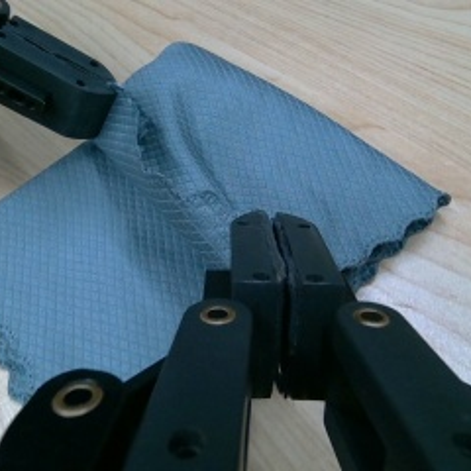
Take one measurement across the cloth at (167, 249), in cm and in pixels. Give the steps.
Physical size ≈ 13.1 cm
Edges: (9, 386), (321, 116)
Size in pixels = √((321 − 9)² + (386 − 116)²) = 413 px
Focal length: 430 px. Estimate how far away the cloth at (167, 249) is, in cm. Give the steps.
Distance = focal length × physical size / size in pixels = 430 × 13.1 / 413 = 13.6 cm
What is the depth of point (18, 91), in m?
0.14
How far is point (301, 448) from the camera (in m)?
0.11
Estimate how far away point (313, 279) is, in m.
0.07
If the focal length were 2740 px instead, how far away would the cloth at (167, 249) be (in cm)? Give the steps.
Distance = focal length × physical size / size in pixels = 2740 × 13.1 / 413 = 86.9 cm
